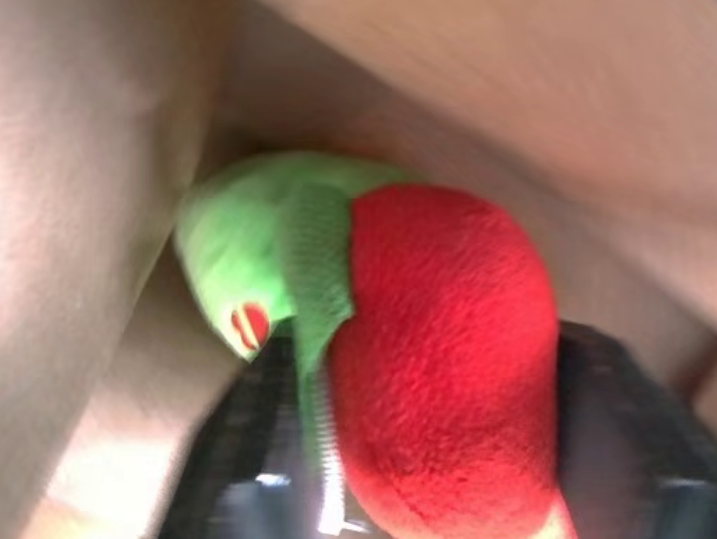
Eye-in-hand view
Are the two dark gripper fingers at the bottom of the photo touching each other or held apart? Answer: Held apart
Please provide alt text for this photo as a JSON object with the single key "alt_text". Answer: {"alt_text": "A blurry close-up of a soft green and red plush item at a robot gripper, against a beige and brown background."}
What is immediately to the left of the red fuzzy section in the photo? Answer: A green fabric section
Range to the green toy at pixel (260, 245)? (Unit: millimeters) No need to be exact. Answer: 123 millimetres
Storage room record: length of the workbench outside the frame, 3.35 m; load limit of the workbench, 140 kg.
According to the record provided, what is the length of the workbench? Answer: The workbench is recorded as being 3.35 m long.
